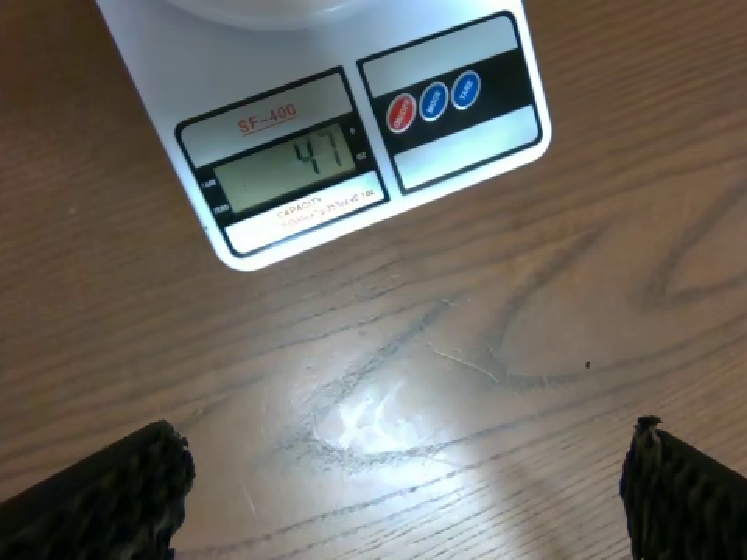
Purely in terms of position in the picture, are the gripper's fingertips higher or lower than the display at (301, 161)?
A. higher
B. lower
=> B
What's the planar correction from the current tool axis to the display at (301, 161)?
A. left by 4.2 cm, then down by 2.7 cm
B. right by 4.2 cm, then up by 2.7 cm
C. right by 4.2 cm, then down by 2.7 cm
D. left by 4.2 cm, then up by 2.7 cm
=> D
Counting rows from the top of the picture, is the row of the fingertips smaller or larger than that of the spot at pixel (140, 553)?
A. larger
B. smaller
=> B
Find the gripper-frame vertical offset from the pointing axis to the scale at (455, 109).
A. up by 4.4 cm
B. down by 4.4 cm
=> A
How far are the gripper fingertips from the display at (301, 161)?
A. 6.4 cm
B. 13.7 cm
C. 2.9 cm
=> B
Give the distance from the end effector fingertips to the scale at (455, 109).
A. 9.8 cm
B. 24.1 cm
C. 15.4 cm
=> C
